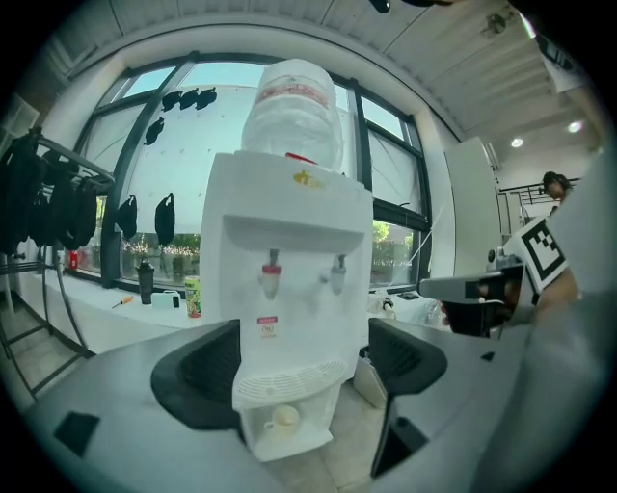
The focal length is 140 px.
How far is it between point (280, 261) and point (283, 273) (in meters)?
0.022

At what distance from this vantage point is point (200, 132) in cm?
71.2

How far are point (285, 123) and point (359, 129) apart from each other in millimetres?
1139

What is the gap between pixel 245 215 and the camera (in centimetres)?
18.7

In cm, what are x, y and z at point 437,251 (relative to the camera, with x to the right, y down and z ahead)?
(132.7, 5.3, 119.7)

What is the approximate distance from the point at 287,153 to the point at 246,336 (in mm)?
354

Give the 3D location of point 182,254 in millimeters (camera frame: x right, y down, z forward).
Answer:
(-744, 49, 718)

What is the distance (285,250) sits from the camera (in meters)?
0.225

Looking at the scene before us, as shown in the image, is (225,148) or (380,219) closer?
(225,148)

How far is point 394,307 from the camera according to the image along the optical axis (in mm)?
834

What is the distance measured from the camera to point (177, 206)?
696mm

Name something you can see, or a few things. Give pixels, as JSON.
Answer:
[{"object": "cup", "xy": [284, 418]}, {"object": "drip tray", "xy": [288, 380]}]

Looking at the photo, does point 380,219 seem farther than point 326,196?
Yes

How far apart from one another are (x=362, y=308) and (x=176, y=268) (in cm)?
99.6

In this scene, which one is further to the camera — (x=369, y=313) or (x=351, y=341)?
(x=369, y=313)

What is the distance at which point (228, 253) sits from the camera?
190mm

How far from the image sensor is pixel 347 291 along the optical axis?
11.06 inches

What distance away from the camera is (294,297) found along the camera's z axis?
0.242 metres
